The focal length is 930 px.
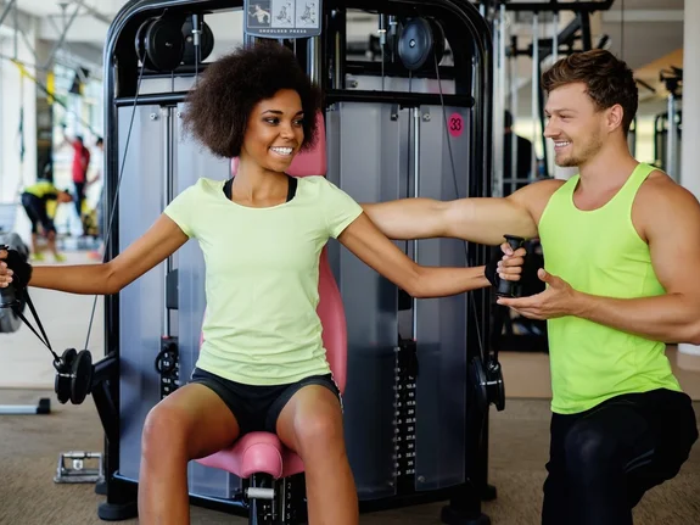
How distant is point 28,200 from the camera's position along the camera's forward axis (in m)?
9.66

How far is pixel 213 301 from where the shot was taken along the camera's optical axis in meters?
2.07

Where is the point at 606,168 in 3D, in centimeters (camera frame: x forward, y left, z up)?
(197, -54, 20)

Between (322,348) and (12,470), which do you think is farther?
(12,470)

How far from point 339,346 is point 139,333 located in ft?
2.72

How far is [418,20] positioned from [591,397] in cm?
114

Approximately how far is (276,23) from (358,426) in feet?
3.75

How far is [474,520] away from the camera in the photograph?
277cm

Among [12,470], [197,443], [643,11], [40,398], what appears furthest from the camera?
[643,11]

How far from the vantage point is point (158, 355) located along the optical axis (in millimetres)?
2686

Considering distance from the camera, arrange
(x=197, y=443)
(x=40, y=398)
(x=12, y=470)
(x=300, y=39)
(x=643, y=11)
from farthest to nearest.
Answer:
(x=643, y=11) → (x=40, y=398) → (x=12, y=470) → (x=300, y=39) → (x=197, y=443)

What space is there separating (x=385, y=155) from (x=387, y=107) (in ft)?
0.43

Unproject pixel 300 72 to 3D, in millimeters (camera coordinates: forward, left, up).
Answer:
(2160, 115, 439)

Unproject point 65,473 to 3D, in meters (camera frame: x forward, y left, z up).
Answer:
(3.19, 0.98, -0.72)

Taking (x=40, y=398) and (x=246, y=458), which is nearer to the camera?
(x=246, y=458)

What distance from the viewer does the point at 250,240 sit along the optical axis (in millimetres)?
2028

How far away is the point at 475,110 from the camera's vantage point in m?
2.67

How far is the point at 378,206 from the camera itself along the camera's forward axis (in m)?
2.28

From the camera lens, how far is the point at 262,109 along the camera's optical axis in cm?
208

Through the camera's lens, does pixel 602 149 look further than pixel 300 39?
No

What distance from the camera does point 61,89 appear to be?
554 inches

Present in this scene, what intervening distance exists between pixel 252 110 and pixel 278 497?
33.4 inches

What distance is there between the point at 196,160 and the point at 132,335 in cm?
56
